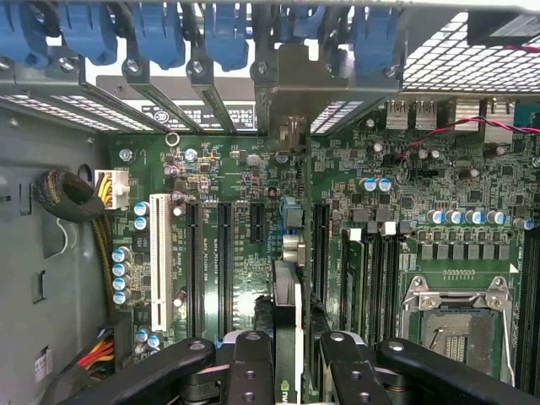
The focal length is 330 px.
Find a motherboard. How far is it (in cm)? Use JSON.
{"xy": [403, 248], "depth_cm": 22.0}
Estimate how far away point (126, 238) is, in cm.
21.5
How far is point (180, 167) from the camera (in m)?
0.213
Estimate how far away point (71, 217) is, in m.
0.156
